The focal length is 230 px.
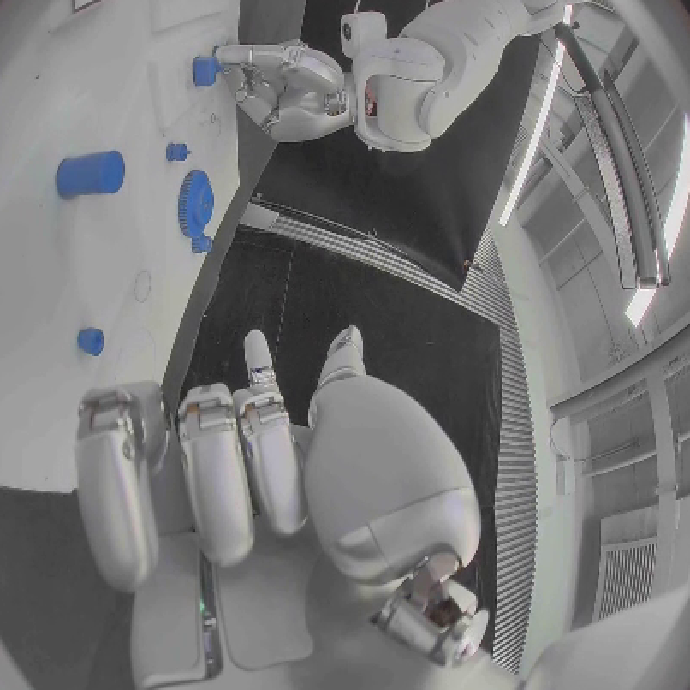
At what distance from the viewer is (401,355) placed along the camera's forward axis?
0.84m

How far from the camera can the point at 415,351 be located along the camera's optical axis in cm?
85.9

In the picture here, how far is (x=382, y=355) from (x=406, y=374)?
0.11 metres

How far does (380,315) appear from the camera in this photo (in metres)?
0.86

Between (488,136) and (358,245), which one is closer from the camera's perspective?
(488,136)

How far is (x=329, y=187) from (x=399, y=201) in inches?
10.96

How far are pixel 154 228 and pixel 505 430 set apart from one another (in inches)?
49.36

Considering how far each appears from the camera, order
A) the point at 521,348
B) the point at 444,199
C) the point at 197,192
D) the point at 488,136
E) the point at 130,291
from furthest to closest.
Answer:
the point at 521,348 > the point at 444,199 > the point at 488,136 > the point at 197,192 > the point at 130,291

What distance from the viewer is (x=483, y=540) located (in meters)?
0.76

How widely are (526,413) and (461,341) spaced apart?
1.750ft

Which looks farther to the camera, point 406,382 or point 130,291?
point 406,382

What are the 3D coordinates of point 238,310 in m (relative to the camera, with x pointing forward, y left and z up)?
(0.726, 0.357, 0.096)

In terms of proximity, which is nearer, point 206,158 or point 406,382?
point 206,158

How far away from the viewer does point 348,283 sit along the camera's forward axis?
858mm

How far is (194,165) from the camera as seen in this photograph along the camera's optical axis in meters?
0.20

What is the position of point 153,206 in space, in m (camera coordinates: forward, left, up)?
(0.146, 0.166, 0.101)

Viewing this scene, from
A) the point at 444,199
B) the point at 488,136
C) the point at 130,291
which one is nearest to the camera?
the point at 130,291

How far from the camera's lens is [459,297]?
104.0cm

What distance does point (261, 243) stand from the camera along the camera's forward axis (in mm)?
799

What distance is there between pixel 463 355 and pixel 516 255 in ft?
3.81

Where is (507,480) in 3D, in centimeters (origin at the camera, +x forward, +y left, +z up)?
(84.0, -75.6, -48.2)

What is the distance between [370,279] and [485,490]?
33.43 inches

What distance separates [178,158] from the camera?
0.477ft
